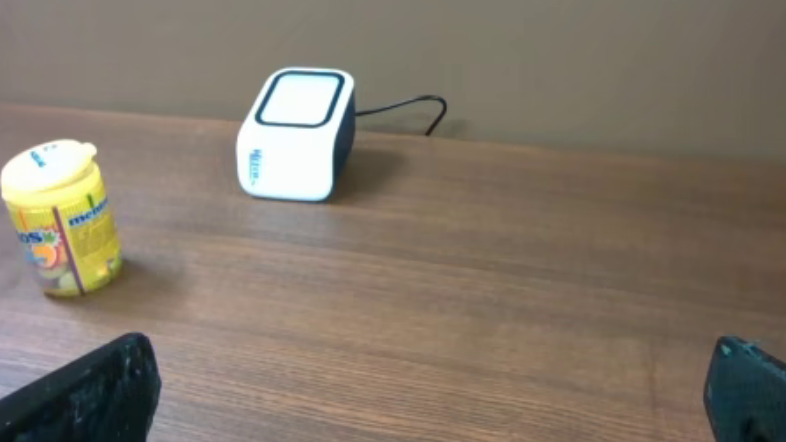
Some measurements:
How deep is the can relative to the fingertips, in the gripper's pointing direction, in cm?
The axial distance from the jaws to the can is 24.7 cm.
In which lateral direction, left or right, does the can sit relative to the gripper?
To bring the tool in line with the can, nudge it left.
